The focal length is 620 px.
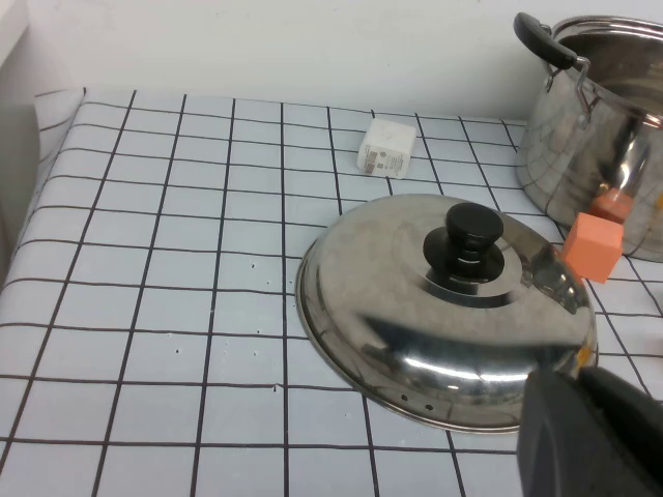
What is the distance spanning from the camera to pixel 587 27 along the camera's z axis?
24.21 inches

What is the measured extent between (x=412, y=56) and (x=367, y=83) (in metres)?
0.057

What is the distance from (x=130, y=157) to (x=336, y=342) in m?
0.296

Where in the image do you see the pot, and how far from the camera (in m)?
(601,155), 0.524 m

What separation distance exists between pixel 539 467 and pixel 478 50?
65.6 cm

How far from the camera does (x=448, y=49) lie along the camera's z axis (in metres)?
0.685

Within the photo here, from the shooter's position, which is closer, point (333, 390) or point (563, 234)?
point (333, 390)

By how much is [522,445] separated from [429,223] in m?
0.360

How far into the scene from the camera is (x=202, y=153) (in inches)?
23.90

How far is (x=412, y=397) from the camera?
1.276 ft

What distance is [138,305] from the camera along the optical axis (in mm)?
444

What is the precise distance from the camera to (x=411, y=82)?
70.6 centimetres

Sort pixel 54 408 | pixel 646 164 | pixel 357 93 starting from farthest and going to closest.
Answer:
pixel 357 93
pixel 646 164
pixel 54 408

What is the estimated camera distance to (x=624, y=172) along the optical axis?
51.0cm

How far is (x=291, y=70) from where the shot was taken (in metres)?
0.686

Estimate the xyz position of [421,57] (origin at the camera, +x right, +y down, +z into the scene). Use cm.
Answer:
(10.2, -21.9, 68.7)

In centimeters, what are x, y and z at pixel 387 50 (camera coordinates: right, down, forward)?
(6.5, -22.4, 67.9)
